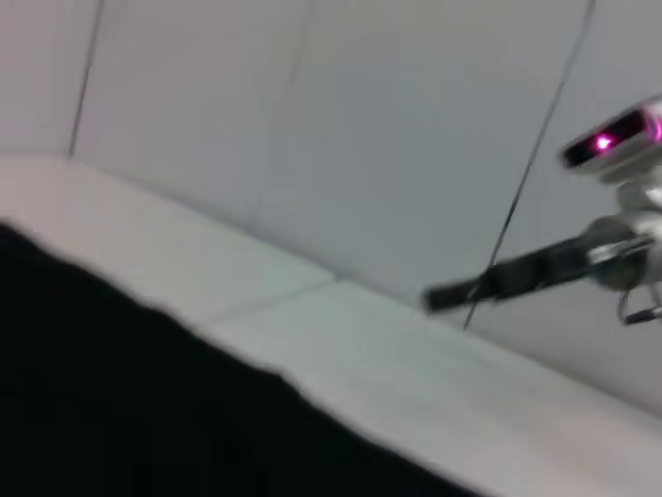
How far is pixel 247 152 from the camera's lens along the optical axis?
1028 millimetres

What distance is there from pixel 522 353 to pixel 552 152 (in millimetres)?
279

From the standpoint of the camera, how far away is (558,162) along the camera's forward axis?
0.838 meters

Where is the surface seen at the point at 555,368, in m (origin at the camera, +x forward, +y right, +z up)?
(0.868, 0.317, -0.159)

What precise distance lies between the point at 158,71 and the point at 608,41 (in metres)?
0.693

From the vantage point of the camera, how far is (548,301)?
86.6cm

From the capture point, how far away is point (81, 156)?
115.8cm

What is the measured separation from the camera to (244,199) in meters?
1.043

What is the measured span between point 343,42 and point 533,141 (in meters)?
0.311

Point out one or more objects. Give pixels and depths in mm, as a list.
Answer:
- shirt [104,405]: 476 mm
- pale wall [311,124]: 977 mm

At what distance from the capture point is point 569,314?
0.856 metres

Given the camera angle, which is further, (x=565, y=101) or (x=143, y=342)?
(x=565, y=101)

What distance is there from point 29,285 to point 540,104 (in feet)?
2.149

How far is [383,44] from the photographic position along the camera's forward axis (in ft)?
3.001

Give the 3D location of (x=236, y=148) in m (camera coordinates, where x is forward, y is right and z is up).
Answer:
(1.036, -0.144, 0.170)

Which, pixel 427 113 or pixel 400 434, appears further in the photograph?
pixel 427 113

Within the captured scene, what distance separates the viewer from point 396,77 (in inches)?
35.93
